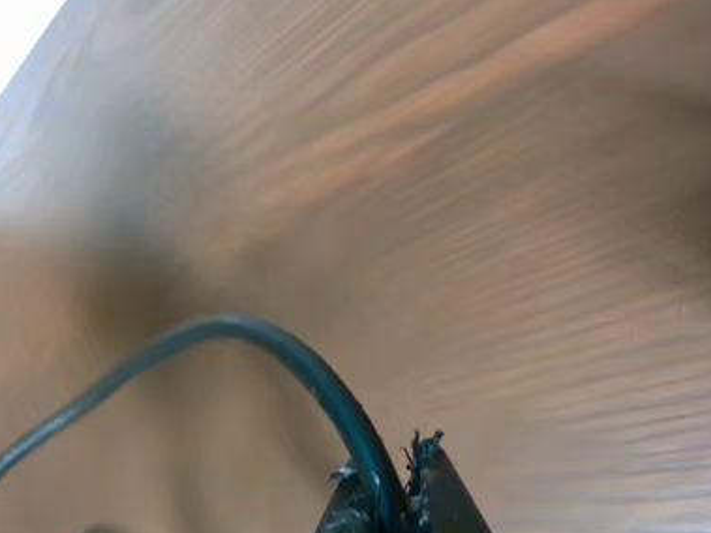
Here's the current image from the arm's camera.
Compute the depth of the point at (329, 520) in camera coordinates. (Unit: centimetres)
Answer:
7.6 cm
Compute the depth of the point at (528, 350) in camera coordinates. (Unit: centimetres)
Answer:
20.5 cm
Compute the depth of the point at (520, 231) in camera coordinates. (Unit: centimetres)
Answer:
21.4 cm
